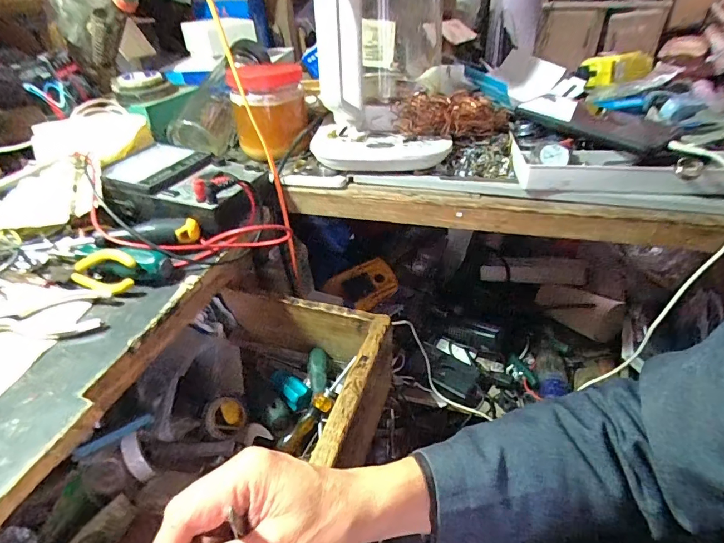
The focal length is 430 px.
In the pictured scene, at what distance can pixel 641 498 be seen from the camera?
31.6cm

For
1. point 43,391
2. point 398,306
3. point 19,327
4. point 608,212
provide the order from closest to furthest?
point 43,391, point 19,327, point 608,212, point 398,306

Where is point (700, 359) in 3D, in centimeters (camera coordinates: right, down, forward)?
(23.2, 6.0, 29.5)

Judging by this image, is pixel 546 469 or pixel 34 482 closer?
pixel 34 482

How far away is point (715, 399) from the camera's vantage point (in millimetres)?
275

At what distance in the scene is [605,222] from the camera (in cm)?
42.2

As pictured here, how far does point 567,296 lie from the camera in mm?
748

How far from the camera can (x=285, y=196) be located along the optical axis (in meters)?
0.53

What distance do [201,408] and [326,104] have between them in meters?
0.37

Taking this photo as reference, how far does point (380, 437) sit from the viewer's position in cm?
94.1

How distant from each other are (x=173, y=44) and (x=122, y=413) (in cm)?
74.5

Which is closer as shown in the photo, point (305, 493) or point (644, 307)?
point (305, 493)

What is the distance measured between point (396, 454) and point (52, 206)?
0.81m

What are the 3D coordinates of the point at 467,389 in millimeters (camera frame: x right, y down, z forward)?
(174, 194, 708)

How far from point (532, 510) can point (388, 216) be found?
314 mm

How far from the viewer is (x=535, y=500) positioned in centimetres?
30.8

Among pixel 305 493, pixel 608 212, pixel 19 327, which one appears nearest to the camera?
pixel 305 493

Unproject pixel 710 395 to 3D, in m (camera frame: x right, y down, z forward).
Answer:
(0.226, 0.080, 0.278)

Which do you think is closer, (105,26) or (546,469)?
(546,469)

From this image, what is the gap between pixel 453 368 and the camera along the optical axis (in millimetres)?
726

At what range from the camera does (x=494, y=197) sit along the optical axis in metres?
0.46

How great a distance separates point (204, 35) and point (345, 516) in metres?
0.75

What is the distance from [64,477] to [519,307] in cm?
68.8
